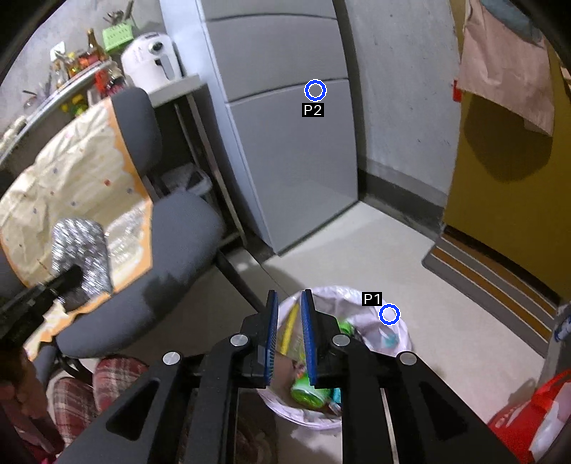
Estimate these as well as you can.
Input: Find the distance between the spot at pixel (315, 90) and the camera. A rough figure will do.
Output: 61cm
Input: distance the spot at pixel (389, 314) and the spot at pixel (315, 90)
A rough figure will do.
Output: 70cm
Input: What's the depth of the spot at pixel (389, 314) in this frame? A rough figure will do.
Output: 36cm
